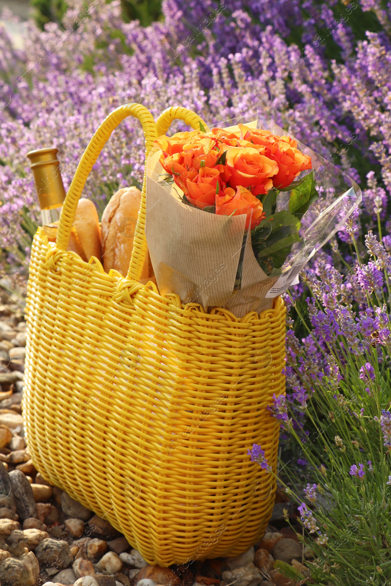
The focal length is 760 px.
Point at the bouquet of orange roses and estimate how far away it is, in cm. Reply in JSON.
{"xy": [238, 214], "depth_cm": 73.3}
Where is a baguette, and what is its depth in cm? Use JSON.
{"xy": [121, 231], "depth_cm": 99.9}
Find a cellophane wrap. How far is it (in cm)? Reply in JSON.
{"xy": [226, 242], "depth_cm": 73.5}
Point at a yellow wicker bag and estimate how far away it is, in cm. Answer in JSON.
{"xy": [150, 392], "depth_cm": 82.5}
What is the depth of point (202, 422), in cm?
81.3
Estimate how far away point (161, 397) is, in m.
0.815
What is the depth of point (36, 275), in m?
0.991
